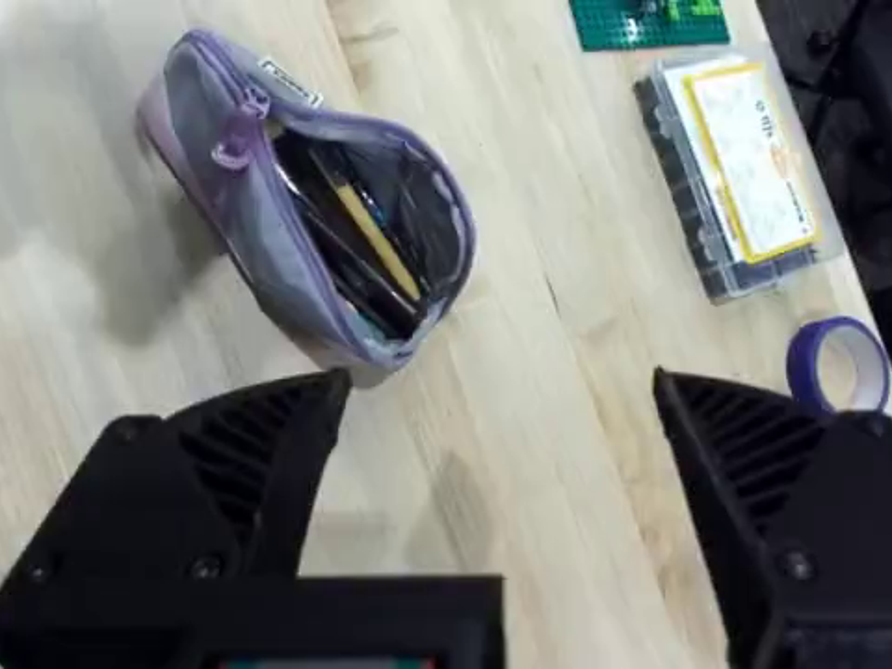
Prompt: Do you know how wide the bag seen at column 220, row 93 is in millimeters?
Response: Approx. 112 mm.

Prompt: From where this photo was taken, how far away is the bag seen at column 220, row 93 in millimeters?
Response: Approx. 341 mm.

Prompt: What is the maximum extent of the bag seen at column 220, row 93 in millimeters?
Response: Approx. 215 mm.

